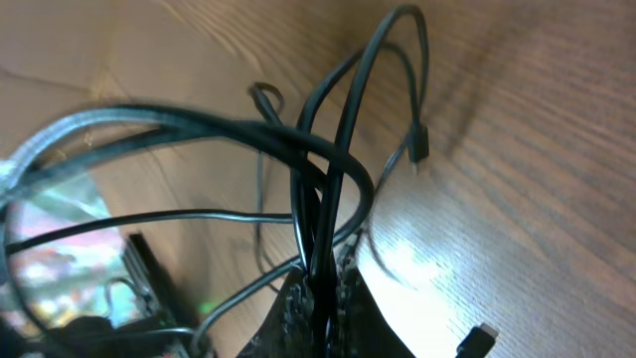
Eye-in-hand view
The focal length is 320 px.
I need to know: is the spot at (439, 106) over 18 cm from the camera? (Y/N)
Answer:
Y.
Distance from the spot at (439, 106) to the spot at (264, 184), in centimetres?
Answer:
About 22.0 cm.
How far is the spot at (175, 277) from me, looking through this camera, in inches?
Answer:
Maybe 20.8 in.
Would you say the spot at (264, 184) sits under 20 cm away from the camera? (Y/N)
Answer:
N.
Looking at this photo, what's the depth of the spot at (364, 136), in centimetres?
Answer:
Its depth is about 30.9 cm.
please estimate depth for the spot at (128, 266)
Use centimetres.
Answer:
About 58.9 cm from the camera.
